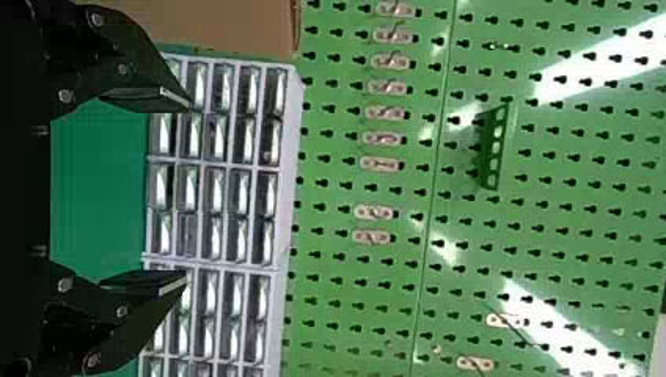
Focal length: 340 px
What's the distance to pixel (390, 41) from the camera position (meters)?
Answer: 0.740 m
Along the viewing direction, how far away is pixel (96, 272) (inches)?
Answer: 19.4 in
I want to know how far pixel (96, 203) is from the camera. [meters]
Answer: 0.478 m
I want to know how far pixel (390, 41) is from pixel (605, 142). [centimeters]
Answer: 51.9 cm
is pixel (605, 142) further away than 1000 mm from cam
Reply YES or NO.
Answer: NO
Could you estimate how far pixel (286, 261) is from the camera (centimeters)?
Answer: 75.6 cm
